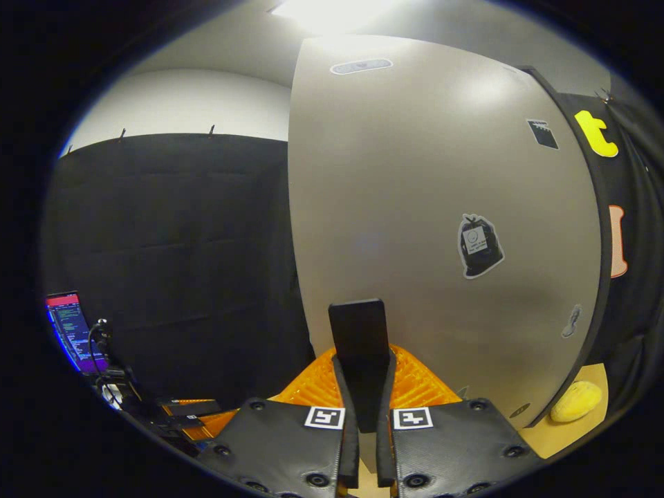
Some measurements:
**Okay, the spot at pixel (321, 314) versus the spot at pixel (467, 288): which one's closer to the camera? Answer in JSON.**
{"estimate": "spot at pixel (467, 288)"}

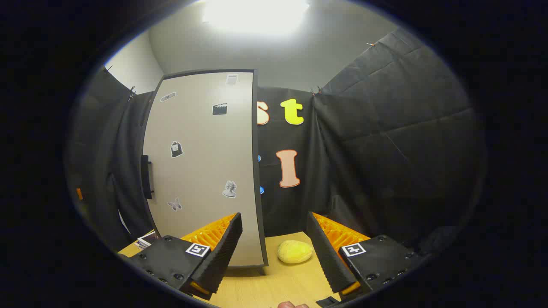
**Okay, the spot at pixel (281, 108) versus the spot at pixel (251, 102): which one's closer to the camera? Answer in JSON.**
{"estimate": "spot at pixel (251, 102)"}

